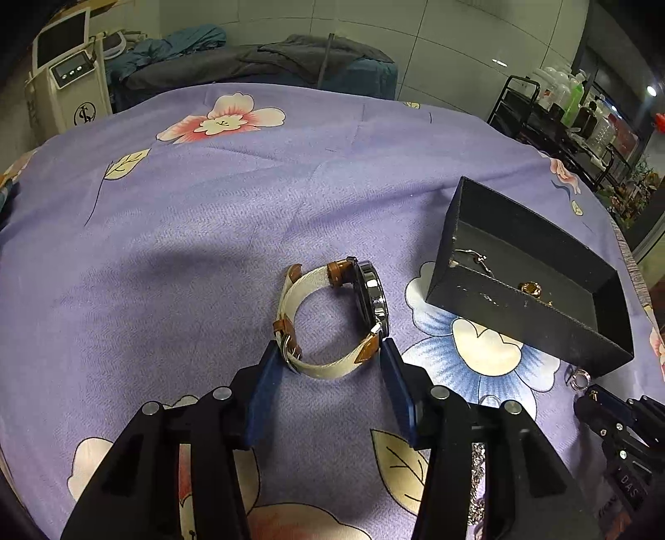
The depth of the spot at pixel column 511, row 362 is 13 cm.
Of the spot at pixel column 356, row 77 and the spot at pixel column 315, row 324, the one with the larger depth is the spot at pixel column 356, row 77.
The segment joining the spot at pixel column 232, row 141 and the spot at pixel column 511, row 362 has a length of 29 cm.
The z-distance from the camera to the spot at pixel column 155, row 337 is 12 cm.
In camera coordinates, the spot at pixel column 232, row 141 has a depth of 20 cm.
